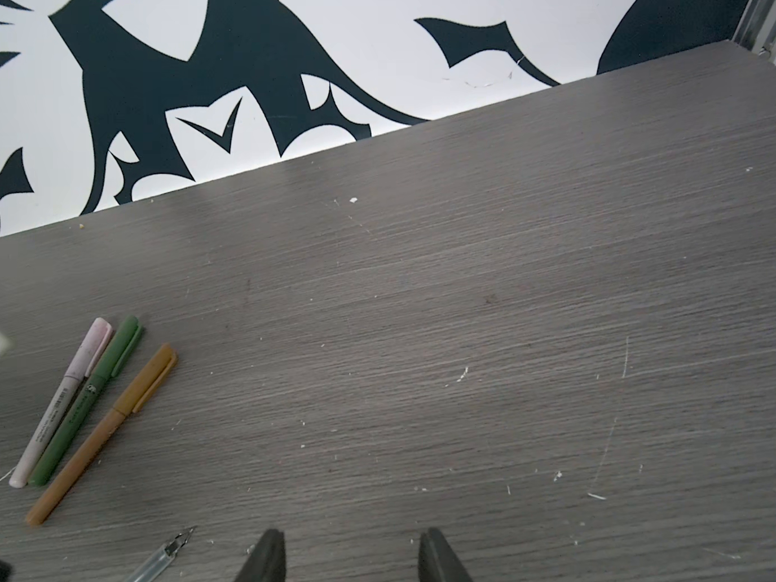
(1) Was the camera aimed too far left to have the white-pink pen near (93, 344) centred?
Solution: No
(2) Is the claim 'the white-pink pen near (93, 344) is not on the right side of the photo' correct?
Solution: Yes
